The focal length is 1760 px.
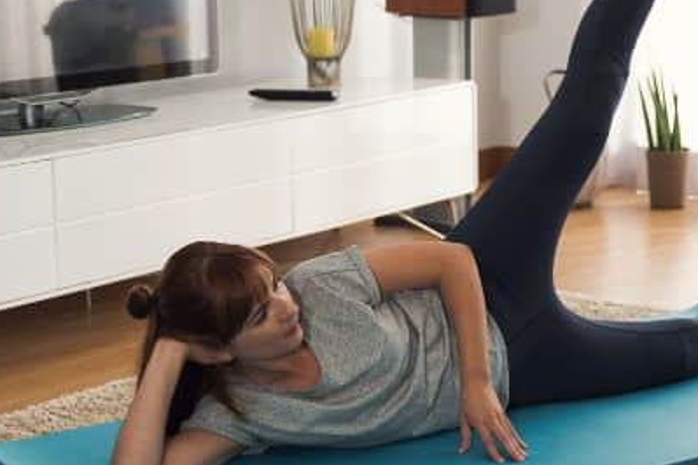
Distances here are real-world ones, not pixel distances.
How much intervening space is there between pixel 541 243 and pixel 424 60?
2.26 metres

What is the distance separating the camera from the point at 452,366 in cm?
304

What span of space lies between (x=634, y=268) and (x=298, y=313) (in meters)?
2.17

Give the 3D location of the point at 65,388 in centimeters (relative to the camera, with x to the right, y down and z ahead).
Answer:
(-59, 33, 372)

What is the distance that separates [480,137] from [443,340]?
330 cm

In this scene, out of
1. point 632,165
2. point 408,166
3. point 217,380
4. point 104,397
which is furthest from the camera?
point 632,165

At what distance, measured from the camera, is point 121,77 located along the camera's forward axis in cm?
460

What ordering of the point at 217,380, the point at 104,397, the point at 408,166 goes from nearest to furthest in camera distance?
the point at 217,380 → the point at 104,397 → the point at 408,166

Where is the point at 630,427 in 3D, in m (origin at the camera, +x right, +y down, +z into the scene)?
(0.50, 0.35, 3.14)

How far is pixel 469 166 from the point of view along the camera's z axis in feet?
17.4

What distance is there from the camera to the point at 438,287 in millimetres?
3037

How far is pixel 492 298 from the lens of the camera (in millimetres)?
3135

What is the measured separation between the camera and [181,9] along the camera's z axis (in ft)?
15.6

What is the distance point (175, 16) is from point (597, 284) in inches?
52.8

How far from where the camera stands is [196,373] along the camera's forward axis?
112 inches

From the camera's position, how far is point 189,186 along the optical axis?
14.1 ft

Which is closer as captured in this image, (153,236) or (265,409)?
(265,409)

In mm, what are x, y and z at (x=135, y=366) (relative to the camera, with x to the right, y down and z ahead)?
(-470, 294, 3906)

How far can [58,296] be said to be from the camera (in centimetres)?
430

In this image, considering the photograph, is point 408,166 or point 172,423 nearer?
point 172,423

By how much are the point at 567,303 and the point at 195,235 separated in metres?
0.93

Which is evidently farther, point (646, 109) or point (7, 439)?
point (646, 109)

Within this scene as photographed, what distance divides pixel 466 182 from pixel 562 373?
2075mm
